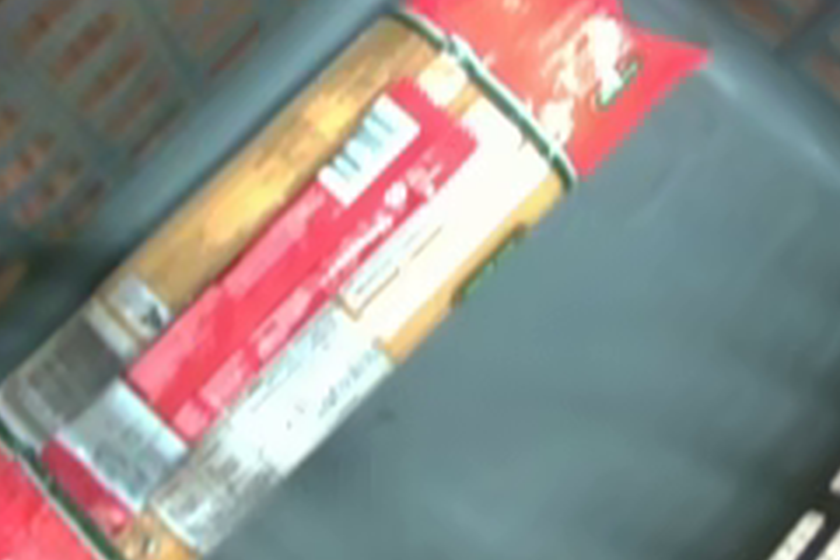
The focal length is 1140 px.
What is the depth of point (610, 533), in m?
0.366
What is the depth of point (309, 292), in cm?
33.8
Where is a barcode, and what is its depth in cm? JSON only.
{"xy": [383, 131], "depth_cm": 34.9}
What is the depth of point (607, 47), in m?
0.360
